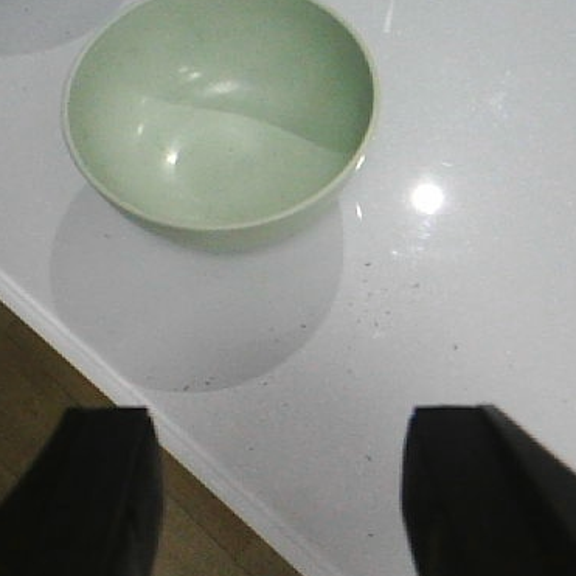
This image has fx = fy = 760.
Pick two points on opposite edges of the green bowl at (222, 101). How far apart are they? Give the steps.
Real span ≈ 12.8 cm
Opposite edges: (64, 107), (373, 107)
Apparent span = 373 − 64 = 309 px
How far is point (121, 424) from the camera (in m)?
0.103
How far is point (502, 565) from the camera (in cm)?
7.9
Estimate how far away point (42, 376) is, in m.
1.134
